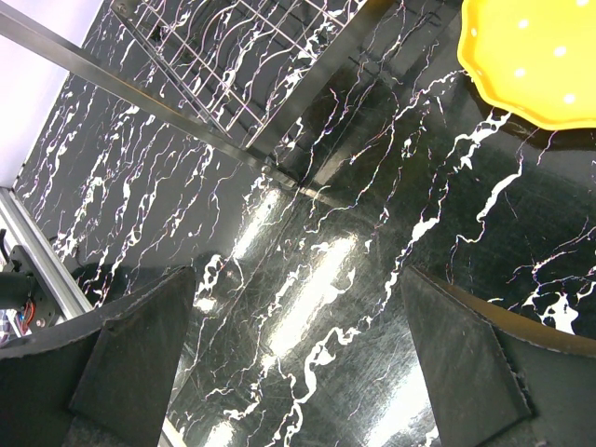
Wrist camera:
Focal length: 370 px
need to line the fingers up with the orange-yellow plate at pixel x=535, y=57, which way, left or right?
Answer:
right
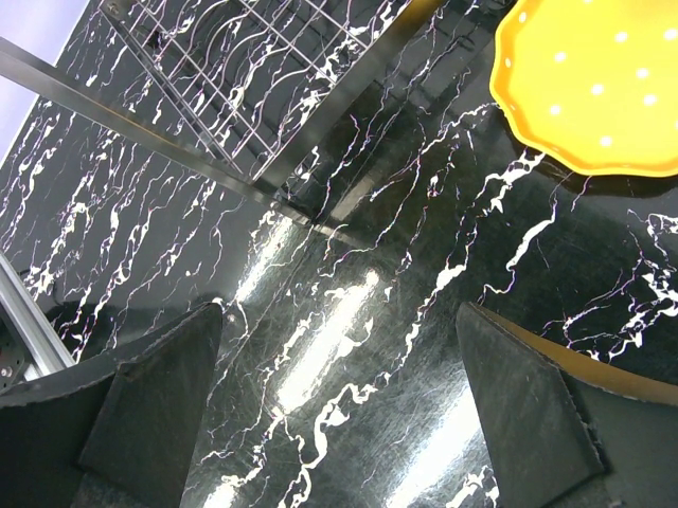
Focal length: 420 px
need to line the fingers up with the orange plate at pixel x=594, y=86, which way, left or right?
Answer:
right
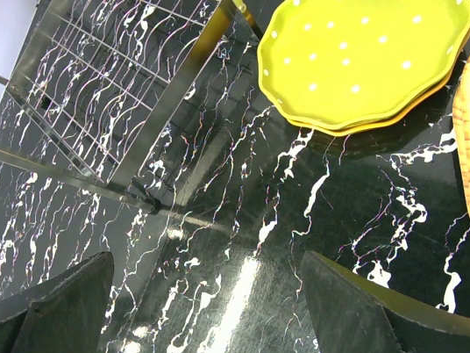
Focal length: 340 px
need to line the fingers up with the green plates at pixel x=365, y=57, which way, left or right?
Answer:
right
